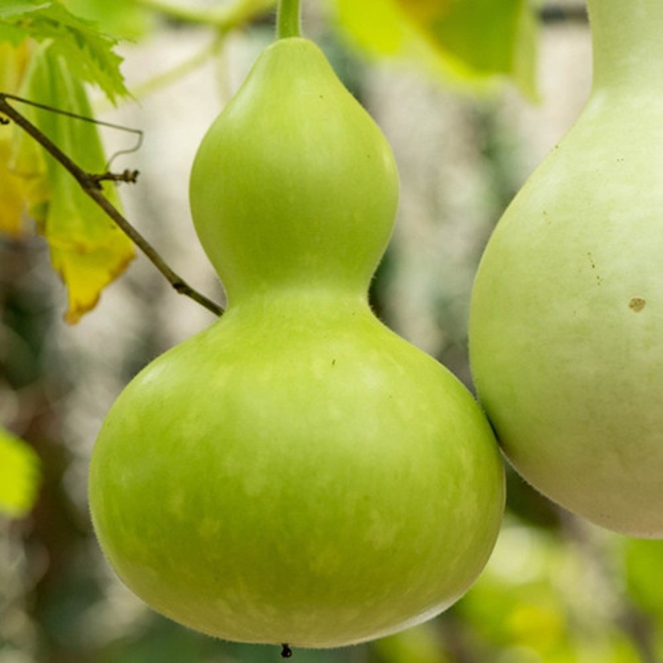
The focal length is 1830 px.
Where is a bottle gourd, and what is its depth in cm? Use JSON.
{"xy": [297, 398], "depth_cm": 62.8}
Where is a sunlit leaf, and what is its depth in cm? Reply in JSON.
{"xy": [66, 202], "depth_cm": 80.1}
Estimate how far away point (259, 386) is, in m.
0.63
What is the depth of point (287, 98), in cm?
67.7
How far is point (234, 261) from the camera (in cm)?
69.6
